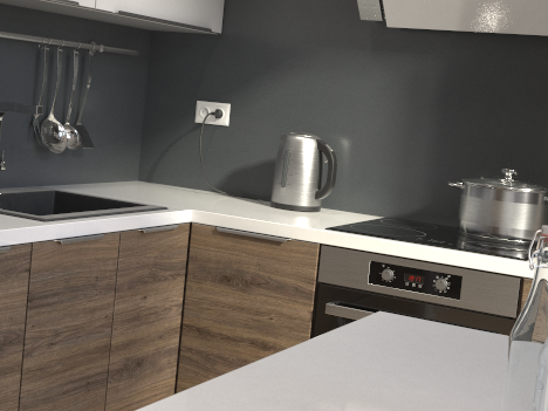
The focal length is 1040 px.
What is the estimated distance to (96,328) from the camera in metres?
2.92

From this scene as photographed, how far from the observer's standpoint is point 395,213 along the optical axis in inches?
144

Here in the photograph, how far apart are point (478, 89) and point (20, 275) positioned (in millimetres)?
1711

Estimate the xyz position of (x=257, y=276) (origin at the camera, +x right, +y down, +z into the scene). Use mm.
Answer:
(-54, 221, 3236)

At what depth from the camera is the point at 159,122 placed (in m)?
4.06

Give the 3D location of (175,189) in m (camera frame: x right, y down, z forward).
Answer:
(-0.38, -0.06, 3.94)

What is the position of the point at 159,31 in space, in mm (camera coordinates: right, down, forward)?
(-449, -686, 4039)

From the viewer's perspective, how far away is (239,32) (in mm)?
3888

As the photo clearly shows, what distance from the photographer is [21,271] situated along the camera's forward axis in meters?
2.58

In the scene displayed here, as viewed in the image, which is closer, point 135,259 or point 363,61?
point 135,259

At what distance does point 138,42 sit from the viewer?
3.99m

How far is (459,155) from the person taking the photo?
3.55 meters

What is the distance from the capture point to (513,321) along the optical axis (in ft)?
9.53

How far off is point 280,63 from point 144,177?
0.73m

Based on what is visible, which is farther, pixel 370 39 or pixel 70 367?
pixel 370 39

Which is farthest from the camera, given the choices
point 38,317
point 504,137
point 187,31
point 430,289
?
point 187,31

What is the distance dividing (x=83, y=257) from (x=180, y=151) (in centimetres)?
127

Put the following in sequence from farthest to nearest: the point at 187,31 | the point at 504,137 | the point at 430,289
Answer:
the point at 187,31, the point at 504,137, the point at 430,289

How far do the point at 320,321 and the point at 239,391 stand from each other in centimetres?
181

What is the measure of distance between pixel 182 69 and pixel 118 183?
1.66 ft

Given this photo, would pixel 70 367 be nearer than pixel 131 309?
Yes

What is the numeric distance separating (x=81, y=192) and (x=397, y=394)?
224cm

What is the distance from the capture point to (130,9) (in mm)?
3349
